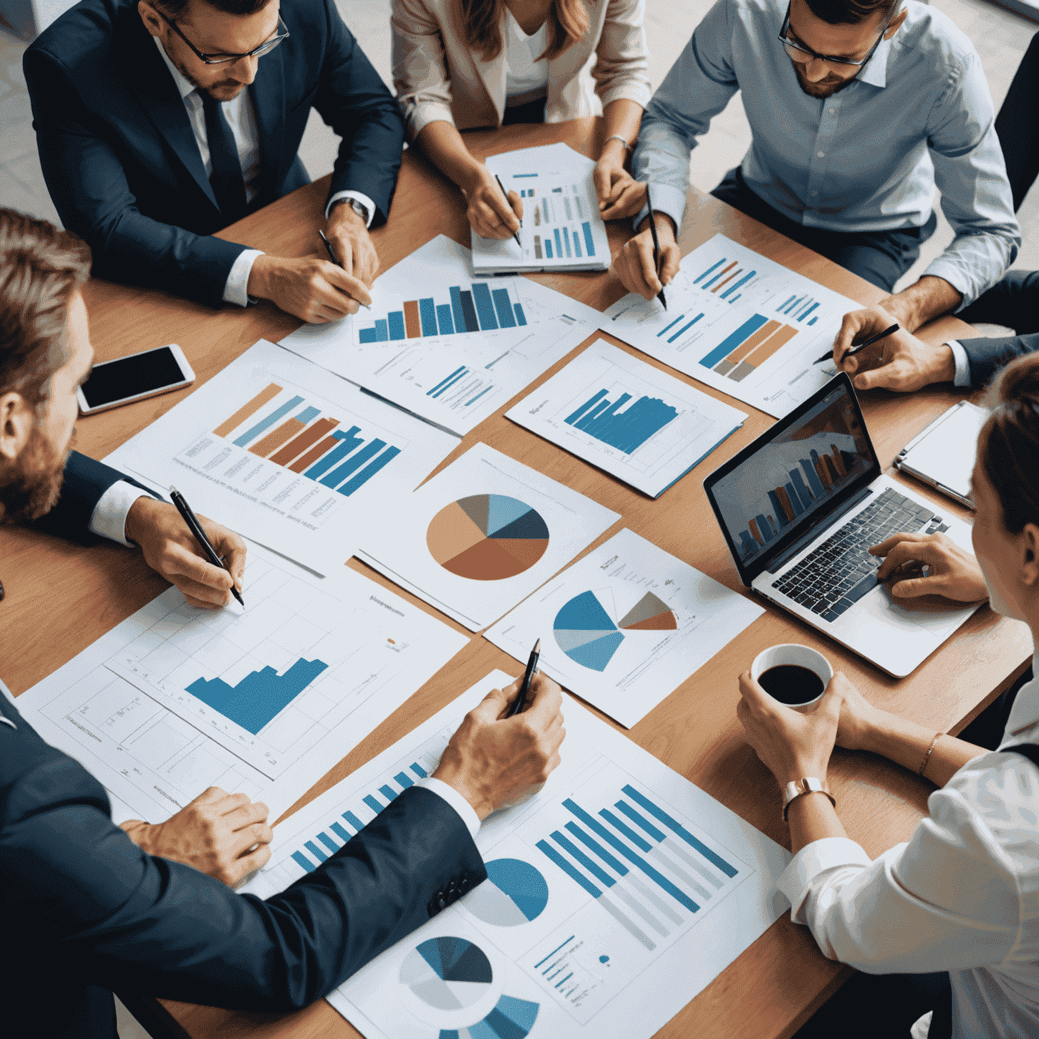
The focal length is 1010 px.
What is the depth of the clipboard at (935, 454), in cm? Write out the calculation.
Opposite edges: (982, 407), (936, 490)
Actual size across the view ≈ 15.9 cm
Size in pixels = sqrt((982 - 936)^2 + (490 - 407)^2) = 95 px
Depth = focal length * actual size / size in pixels = 1010 * 15.9 / 95 = 169.0 cm
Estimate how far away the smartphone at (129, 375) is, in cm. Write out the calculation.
Opposite edges: (77, 395), (188, 363)
Actual size across the view ≈ 21.4 cm
Size in pixels = sqrt((188 - 77)^2 + (395 - 363)^2) = 116 px
Depth = focal length * actual size / size in pixels = 1010 * 21.4 / 116 = 186.3 cm
